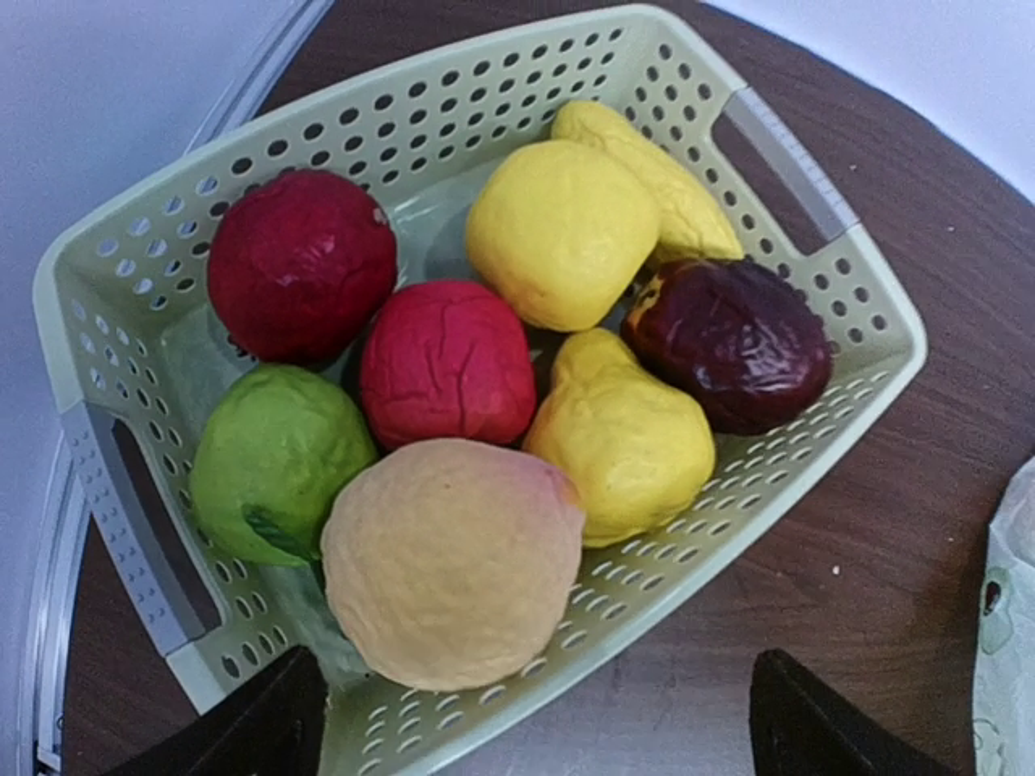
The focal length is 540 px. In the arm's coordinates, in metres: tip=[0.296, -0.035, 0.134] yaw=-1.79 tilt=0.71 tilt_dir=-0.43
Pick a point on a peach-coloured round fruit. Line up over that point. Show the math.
Peach-coloured round fruit: pixel (453, 558)
Going straight down, the gripper lands at: (511, 651)
Offset right in the image ~ -0.015 m
Offset up in the image ~ 0.024 m
Image right, in the arm's axes = (cos(yaw), sin(yaw)) = (cos(-1.79), sin(-1.79)) = (-0.217, -0.976)
Image up, in the arm's axes = (-sin(yaw), cos(yaw)) = (0.976, -0.217)
Move = offset right * image right + offset up * image up = -0.015 * (-0.217, -0.976) + 0.024 * (0.976, -0.217) = (0.027, 0.009) m
Target = tip + move = (0.296, -0.035) + (0.027, 0.009) = (0.323, -0.026) m
Length of the move = sqrt(0.027**2 + 0.009**2) = 0.028 m
Already lined up (within 0.02 m)? 0.028 >= 0.02, so no
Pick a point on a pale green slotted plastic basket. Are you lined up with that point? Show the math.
Pale green slotted plastic basket: pixel (485, 75)
Going straight down, the gripper lands at: (511, 651)
Offset right in the image ~ -0.013 m
Offset up in the image ~ 0.213 m
Image right, in the arm's axes = (cos(yaw), sin(yaw)) = (cos(-1.79), sin(-1.79)) = (-0.217, -0.976)
Image up, in the arm's axes = (-sin(yaw), cos(yaw)) = (0.976, -0.217)
Move = offset right * image right + offset up * image up = -0.013 * (-0.217, -0.976) + 0.213 * (0.976, -0.217) = (0.211, -0.034) m
Target = tip + move = (0.296, -0.035) + (0.211, -0.034) = (0.507, -0.069) m
Length of the move = sqrt(0.211**2 + (-0.034)**2) = 0.214 m
Lined up (within 0.02 m)? 0.214 >= 0.02, so no
